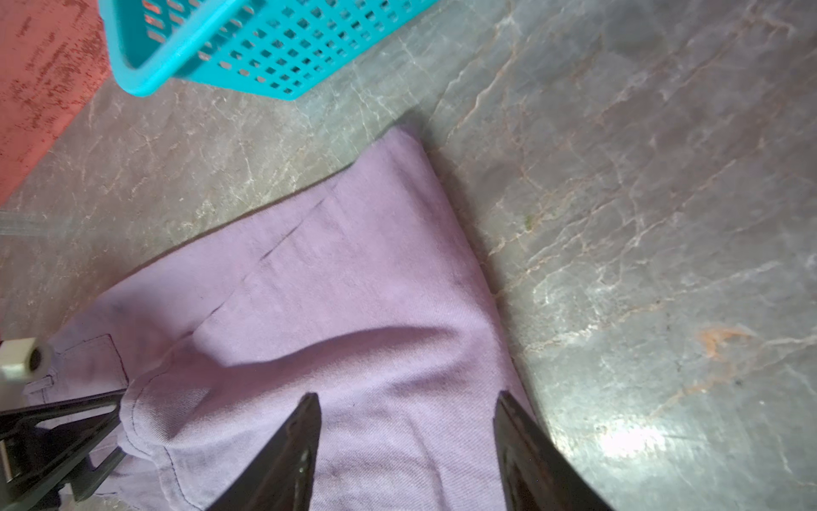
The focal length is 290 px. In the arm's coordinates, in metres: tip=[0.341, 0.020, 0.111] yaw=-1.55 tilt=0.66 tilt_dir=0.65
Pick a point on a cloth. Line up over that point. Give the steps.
Cloth: pixel (333, 297)
Going straight down, the gripper lands at: (464, 350)
Offset right in the image ≈ -0.103 m
Offset up in the image ≈ 0.025 m
Image right, in the arm's axes = (cos(yaw), sin(yaw)) = (cos(-1.55), sin(-1.55)) = (0.021, -1.000)
Image up, in the arm's axes = (-sin(yaw), cos(yaw)) = (1.000, 0.021)
Move = offset right * image right + offset up * image up = -0.103 * (0.021, -1.000) + 0.025 * (1.000, 0.021) = (0.023, 0.104) m
Goal = tip + move = (0.341, 0.020) + (0.023, 0.104) = (0.364, 0.124) m
Length of the move = sqrt(0.023^2 + 0.104^2) = 0.107 m
Lined up before the move (within 0.02 m)? 0.107 >= 0.02, so no
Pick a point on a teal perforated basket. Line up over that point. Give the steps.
Teal perforated basket: pixel (256, 47)
Going straight down, the gripper lands at: (464, 350)
Offset right in the image ≈ -0.108 m
Offset up in the image ≈ 0.167 m
Image right, in the arm's axes = (cos(yaw), sin(yaw)) = (cos(-1.55), sin(-1.55)) = (0.021, -1.000)
Image up, in the arm's axes = (-sin(yaw), cos(yaw)) = (1.000, 0.021)
Move = offset right * image right + offset up * image up = -0.108 * (0.021, -1.000) + 0.167 * (1.000, 0.021) = (0.165, 0.112) m
Goal = tip + move = (0.341, 0.020) + (0.165, 0.112) = (0.506, 0.132) m
Length of the move = sqrt(0.165^2 + 0.112^2) = 0.199 m
Lined up before the move (within 0.02 m)? 0.199 >= 0.02, so no
